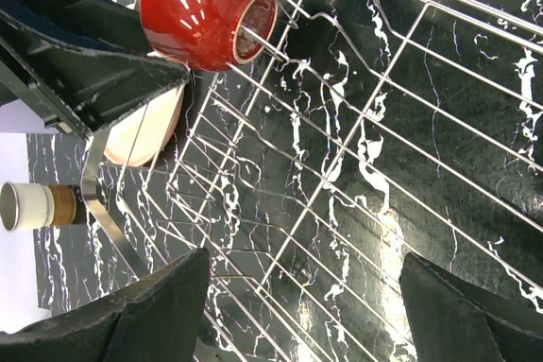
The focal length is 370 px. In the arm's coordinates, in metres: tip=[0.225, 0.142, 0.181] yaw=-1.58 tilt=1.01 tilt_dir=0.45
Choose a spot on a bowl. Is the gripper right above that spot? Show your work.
Bowl: at (194, 20)
Spot straight below the gripper: (429, 234)
Error right in the picture ≈ -0.124 m
Error up in the picture ≈ 0.153 m
Picture right, in the arm's axes = (cos(yaw), sin(yaw)) = (cos(-1.58), sin(-1.58)) = (-0.009, -1.000)
Picture up, in the arm's axes = (-sin(yaw), cos(yaw)) = (1.000, -0.009)
Move = error right * picture right + error up * picture up = -0.124 * (-0.009, -1.000) + 0.153 * (1.000, -0.009) = (0.154, 0.123) m
Target = tip + move = (0.225, 0.142) + (0.154, 0.123) = (0.379, 0.265) m
Distance to move = sqrt(0.154^2 + 0.123^2) = 0.197 m
Lined up (within 0.02 m)? 0.197 >= 0.02, so no
